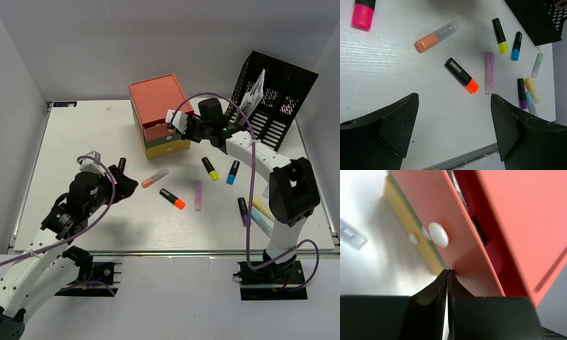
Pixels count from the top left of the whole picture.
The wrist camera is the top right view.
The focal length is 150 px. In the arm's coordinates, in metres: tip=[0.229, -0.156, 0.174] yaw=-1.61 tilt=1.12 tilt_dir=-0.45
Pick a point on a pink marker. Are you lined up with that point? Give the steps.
Pink marker: at (362, 6)
Spot straight below the gripper: (400, 95)
Gap right in the image ~ -0.069 m
Gap up in the image ~ 0.141 m
Image right, in the arm's axes = (cos(yaw), sin(yaw)) = (cos(-1.61), sin(-1.61)) = (-0.039, -0.999)
Image up, in the arm's axes = (-sin(yaw), cos(yaw)) = (0.999, -0.039)
Move = gap right * image right + gap up * image up = -0.069 * (-0.039, -0.999) + 0.141 * (0.999, -0.039) = (0.144, 0.063) m
Target = tip + move = (0.229, -0.156) + (0.144, 0.063) = (0.373, -0.093) m
Distance to move = sqrt(0.144**2 + 0.063**2) = 0.157 m
Lined up (within 0.02 m)? 0.157 >= 0.02, so no
